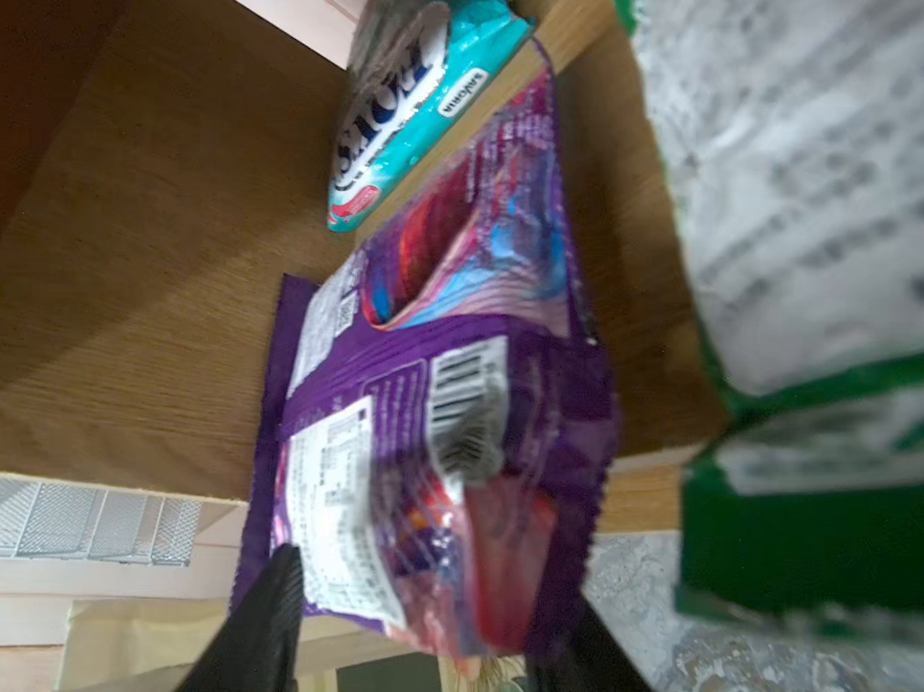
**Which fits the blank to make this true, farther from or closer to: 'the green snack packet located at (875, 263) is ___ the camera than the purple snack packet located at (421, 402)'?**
Closer to.

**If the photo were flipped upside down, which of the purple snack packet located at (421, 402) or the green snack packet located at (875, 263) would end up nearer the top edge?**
The purple snack packet.

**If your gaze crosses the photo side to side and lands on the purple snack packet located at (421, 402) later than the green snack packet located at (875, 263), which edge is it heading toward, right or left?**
Left.

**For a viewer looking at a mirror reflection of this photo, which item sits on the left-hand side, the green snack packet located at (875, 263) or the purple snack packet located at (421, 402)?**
The green snack packet.

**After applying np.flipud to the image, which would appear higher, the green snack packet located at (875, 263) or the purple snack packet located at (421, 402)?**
The purple snack packet.

